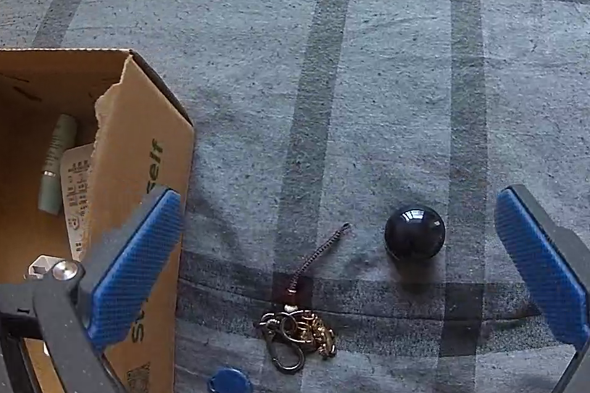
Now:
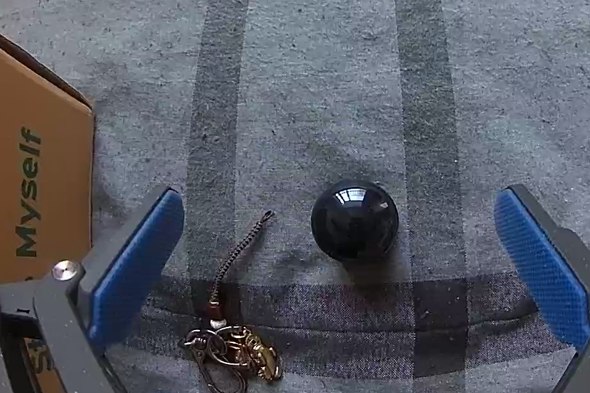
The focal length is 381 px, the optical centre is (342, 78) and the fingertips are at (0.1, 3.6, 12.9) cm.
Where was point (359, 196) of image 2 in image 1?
[419, 216]
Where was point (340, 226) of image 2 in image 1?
[405, 235]
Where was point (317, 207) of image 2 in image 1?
[390, 221]
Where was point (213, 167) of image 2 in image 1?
[303, 187]
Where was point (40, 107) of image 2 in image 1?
[165, 124]
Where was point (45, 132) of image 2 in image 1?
[166, 144]
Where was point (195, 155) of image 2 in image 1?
[289, 176]
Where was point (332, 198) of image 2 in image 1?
[401, 216]
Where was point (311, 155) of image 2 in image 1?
[381, 185]
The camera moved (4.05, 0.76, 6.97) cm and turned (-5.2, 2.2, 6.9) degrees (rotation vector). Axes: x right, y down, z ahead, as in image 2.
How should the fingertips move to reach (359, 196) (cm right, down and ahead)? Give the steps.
In image 1: (419, 216)
Lens distortion: too large to triangulate
Depth ~ 15.2 cm
Right of the camera ~ 0.7 cm
Down from the camera ~ 4.9 cm
Offset = (right, down, depth) - fingertips = (0.7, 4.9, 15.2) - (0.1, 3.6, 12.9) = (0.6, 1.3, 2.3) cm
Between the fingers? no
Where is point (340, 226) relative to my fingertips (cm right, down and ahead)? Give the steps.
In image 1: (405, 235)
Lens distortion: too large to triangulate
Depth ~ 14.8 cm
Right of the camera ~ -0.1 cm
Down from the camera ~ 6.0 cm
Offset = (right, down, depth) - fingertips = (-0.1, 6.0, 14.8) - (0.1, 3.6, 12.9) = (-0.2, 2.4, 1.9) cm
Between the fingers? no
